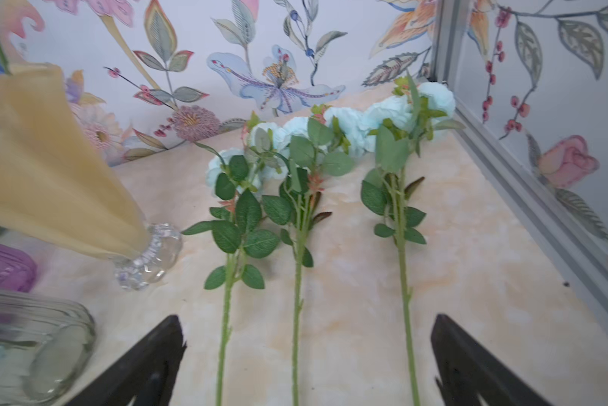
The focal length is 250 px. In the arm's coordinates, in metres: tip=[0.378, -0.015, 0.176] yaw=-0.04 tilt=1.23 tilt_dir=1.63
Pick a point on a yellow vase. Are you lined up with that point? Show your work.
Yellow vase: pixel (32, 180)
Going straight down, the gripper lands at: (356, 396)
Error right in the image ≈ -0.219 m
Error up in the image ≈ 0.110 m
Image right, in the arm's axes = (cos(yaw), sin(yaw)) = (cos(-0.04), sin(-0.04)) = (0.999, -0.040)
Image up, in the arm's axes = (-sin(yaw), cos(yaw)) = (0.040, 0.999)
Move = error right × image right + error up × image up = -0.219 × (0.999, -0.040) + 0.110 × (0.040, 0.999) = (-0.214, 0.119) m
Goal = tip + move = (0.378, -0.015) + (-0.214, 0.119) = (0.164, 0.104) m
Distance to move = √((-0.214)² + 0.119²) = 0.245 m
Lined up (within 0.02 m)? 0.245 ≥ 0.02, so no
